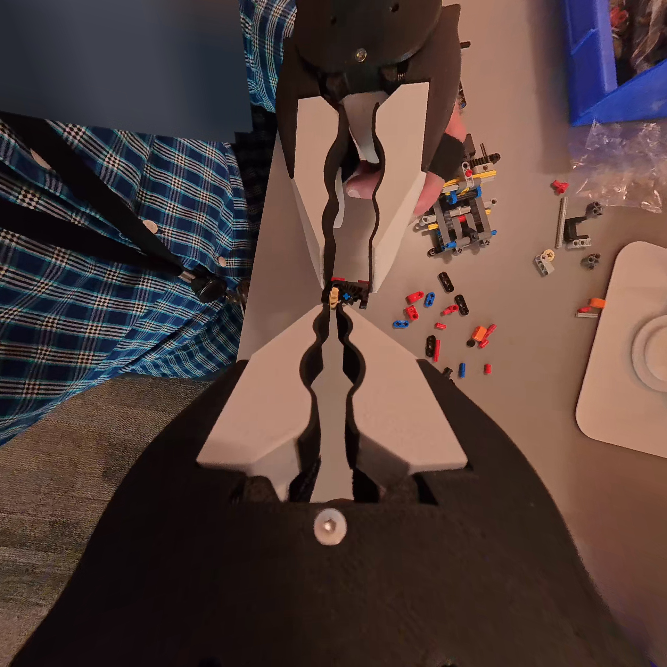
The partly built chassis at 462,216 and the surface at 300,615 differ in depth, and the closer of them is the surface at 300,615.
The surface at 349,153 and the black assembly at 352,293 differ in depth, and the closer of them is the black assembly at 352,293.
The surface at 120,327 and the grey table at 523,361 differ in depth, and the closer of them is the surface at 120,327.
